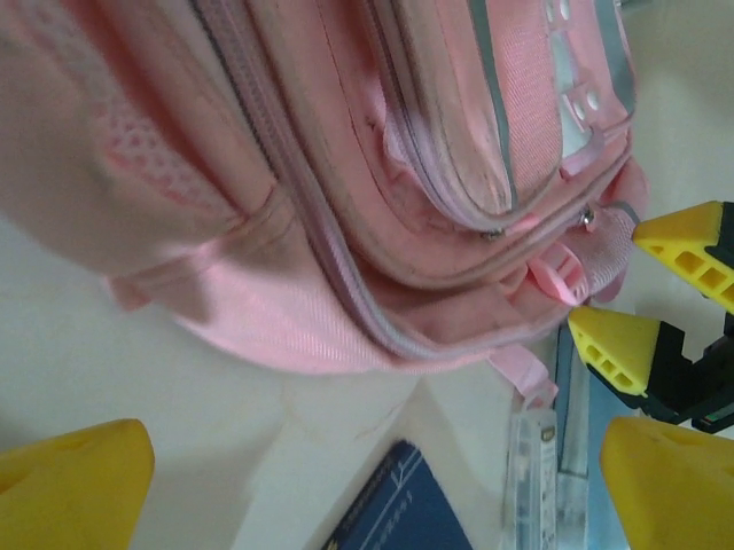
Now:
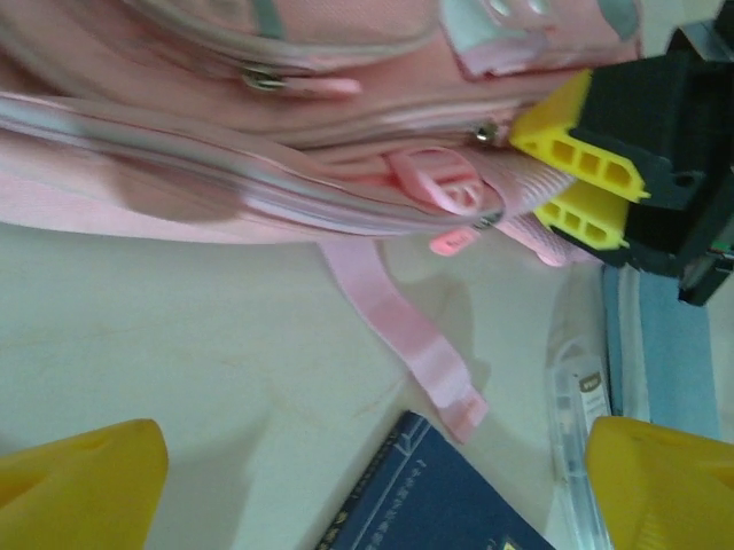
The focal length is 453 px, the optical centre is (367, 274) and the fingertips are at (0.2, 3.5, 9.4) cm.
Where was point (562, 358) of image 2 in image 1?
[528, 406]
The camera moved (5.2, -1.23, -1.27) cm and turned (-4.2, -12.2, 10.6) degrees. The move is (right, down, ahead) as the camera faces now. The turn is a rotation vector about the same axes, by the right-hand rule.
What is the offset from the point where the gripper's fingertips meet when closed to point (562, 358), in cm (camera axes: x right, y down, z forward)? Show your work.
In image 1: (528, 406)
Lens distortion: small
Without the rotation = (528, 406) rotated by (4.2, 12.2, -10.6) degrees = (665, 339)
Shift in x = 665 - 562 = 103 px
Pixels from centre = 665 - 367 = 298 px
Depth = (focal length × move right - pixels from centre × move ahead) / shift = (453 × 5.2 - 298 × (-1.27)) / 103 = (2355.6 - (-378.46)) / 103 = 2734.06 / 103 = 26.5 cm
Right of the camera = (x - centre x) × depth / focal length = (562 - 367) × 26.5 / 453 = 11.4 cm
Down from the camera = (y - centre y) × depth / focal length = (358 - 274) × 26.5 / 453 = 4.9 cm
Offset = (right, down, depth) - fingertips = (11.4, 4.9, 26.5) - (0.2, 3.5, 9.4) = (11.2, 1.4, 17.1) cm
Between the fingers? no
